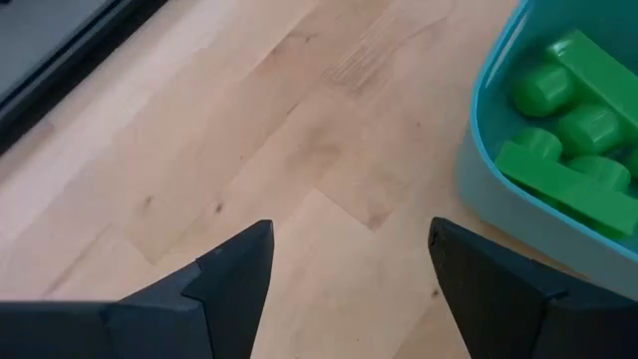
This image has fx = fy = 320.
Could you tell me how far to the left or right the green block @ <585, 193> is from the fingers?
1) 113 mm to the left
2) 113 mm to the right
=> 2
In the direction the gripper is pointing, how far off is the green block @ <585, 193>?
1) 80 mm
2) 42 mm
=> 2
